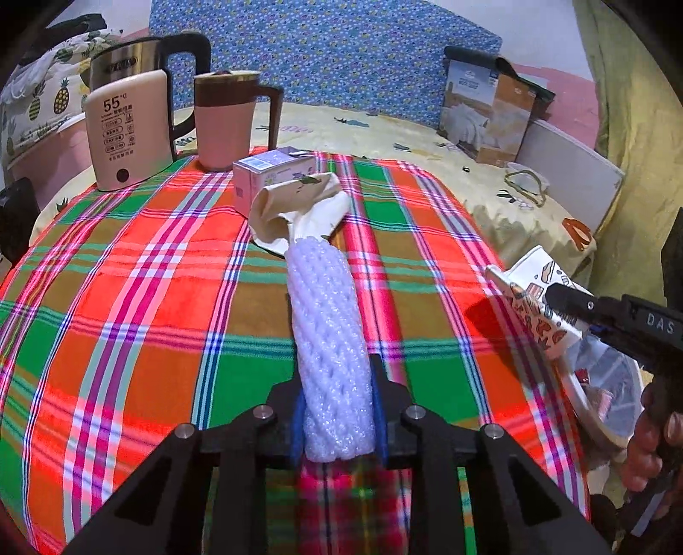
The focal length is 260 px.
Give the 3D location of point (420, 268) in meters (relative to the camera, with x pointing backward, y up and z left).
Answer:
(-0.212, 0.022, -0.068)

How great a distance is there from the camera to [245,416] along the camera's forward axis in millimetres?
75

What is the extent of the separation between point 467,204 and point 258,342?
60.0 cm

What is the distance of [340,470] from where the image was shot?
104 mm

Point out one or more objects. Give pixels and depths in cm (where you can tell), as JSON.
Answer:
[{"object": "small pink carton", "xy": [269, 175], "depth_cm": 19.3}, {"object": "white foam net sleeve", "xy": [326, 337]}, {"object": "plaid tablecloth", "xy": [128, 299], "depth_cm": 14.3}, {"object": "crumpled cream wrapper", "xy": [294, 205], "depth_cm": 20.4}, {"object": "steel kettle", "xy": [128, 60]}]

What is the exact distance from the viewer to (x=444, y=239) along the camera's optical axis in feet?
0.831

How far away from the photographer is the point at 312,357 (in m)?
0.096

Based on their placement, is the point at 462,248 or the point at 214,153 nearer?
the point at 462,248

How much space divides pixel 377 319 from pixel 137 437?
0.161 metres

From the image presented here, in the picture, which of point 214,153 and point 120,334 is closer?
point 120,334

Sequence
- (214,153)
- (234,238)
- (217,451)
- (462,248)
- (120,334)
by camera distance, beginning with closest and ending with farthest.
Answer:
(217,451) < (120,334) < (234,238) < (462,248) < (214,153)

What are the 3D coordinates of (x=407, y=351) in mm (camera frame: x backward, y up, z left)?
(-156, -35, -43)

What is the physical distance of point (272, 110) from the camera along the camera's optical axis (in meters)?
0.263

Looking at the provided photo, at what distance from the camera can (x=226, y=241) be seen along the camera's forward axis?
0.650ft

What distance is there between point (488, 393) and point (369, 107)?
1.467 m

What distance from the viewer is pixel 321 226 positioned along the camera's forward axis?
0.694ft

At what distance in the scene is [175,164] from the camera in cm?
30.2

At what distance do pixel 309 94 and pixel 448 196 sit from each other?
1.163m
